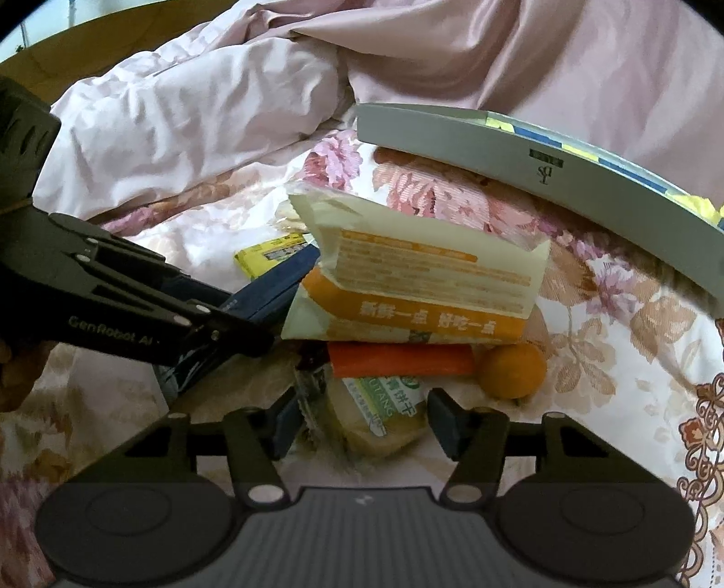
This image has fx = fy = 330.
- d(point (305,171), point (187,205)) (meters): 0.145
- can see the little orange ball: yes
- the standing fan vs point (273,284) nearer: no standing fan in view
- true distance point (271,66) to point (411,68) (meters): 0.191
